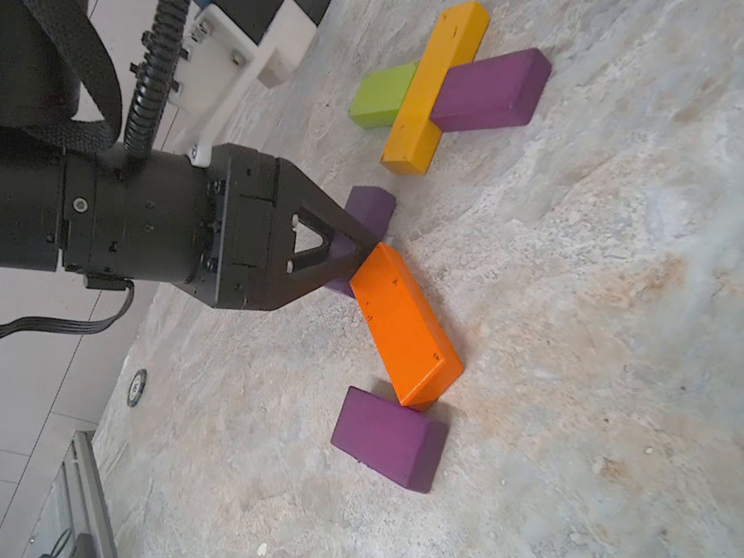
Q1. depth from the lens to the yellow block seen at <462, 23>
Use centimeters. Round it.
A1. ~29 cm

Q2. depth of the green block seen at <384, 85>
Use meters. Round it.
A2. ~0.34 m

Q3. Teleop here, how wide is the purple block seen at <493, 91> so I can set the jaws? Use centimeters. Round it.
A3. ~3 cm

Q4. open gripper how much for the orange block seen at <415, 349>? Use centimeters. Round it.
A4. ~3 cm

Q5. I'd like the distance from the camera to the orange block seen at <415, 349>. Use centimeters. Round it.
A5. ~24 cm

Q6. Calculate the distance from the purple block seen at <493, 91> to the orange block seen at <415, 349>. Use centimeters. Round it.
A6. ~12 cm

